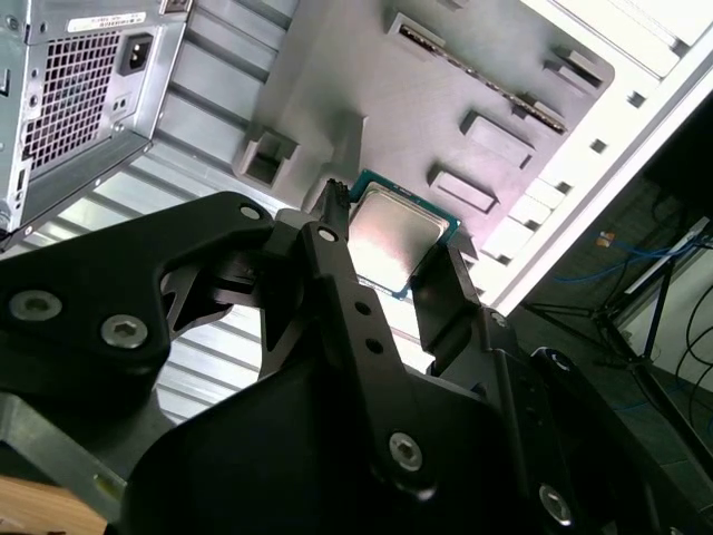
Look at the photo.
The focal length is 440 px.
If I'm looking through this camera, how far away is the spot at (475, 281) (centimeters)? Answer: 41.5
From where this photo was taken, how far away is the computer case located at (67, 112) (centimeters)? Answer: 23.8
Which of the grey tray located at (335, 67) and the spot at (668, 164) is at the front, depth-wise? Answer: grey tray located at (335, 67)
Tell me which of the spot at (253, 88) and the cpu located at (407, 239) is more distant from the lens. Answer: spot at (253, 88)
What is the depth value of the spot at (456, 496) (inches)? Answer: 2.7
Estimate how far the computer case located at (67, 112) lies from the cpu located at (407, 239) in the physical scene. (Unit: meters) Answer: 0.208
